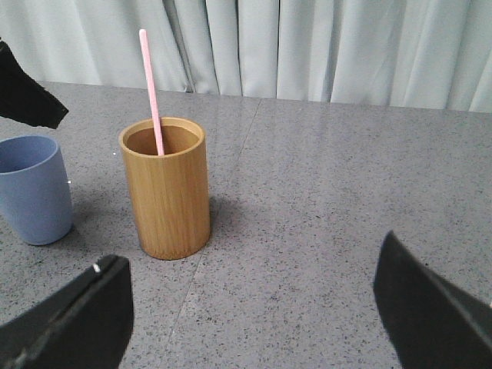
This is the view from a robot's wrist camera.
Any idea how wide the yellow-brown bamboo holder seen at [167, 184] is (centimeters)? That'd be about 7.7 centimeters.
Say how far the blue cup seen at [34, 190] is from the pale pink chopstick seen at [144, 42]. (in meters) Around 0.180 meters, point to point.
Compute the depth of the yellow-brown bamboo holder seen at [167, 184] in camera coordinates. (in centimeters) It's about 34.9 centimeters away.
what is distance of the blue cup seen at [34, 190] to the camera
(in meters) 0.377 meters or so.
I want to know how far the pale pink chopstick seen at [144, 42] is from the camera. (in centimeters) About 35.1 centimeters.
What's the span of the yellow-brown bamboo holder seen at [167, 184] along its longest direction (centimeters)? I'd put the yellow-brown bamboo holder seen at [167, 184] at 14.9 centimeters.
